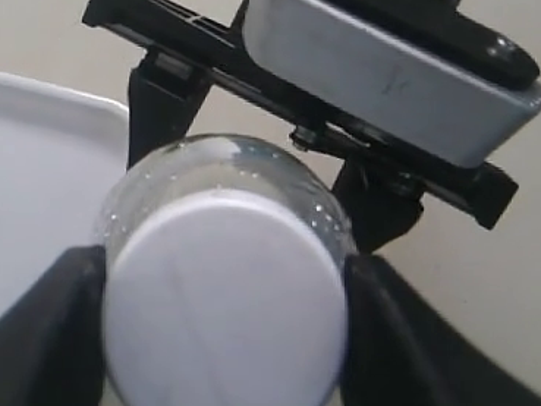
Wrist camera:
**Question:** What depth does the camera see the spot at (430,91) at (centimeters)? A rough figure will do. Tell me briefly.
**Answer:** The range from the camera to the spot at (430,91) is 17 centimeters.

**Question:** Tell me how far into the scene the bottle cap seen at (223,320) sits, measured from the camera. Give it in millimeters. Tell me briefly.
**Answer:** In camera coordinates, the bottle cap seen at (223,320) has a depth of 102 millimeters.

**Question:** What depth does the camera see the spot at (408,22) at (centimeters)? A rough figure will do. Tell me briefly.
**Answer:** The estimated depth of the spot at (408,22) from the camera is 16 centimeters.

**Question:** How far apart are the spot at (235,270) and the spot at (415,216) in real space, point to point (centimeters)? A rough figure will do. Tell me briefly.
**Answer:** Between the spot at (235,270) and the spot at (415,216), the distance is 17 centimeters.

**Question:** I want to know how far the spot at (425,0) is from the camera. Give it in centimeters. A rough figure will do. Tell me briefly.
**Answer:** The range from the camera to the spot at (425,0) is 17 centimeters.

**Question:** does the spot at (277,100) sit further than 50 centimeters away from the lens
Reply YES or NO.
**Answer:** NO

